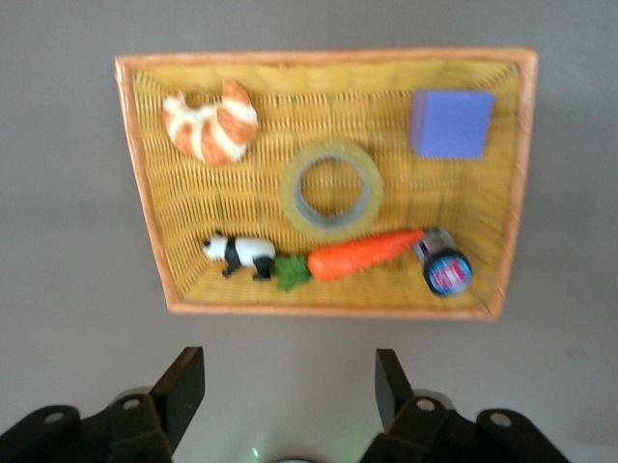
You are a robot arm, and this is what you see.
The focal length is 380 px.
**Question:** Which object, the surface at (x=80, y=408) or the surface at (x=126, y=175), has more distance to the camera?
**Answer:** The surface at (x=80, y=408).

**Question:** Which object, the surface at (x=326, y=280) or the surface at (x=511, y=175), has more distance to the camera?
**Answer:** The surface at (x=326, y=280).

**Question:** Which object, the surface at (x=517, y=119) or the surface at (x=348, y=380), has more distance to the camera?
**Answer:** The surface at (x=348, y=380).

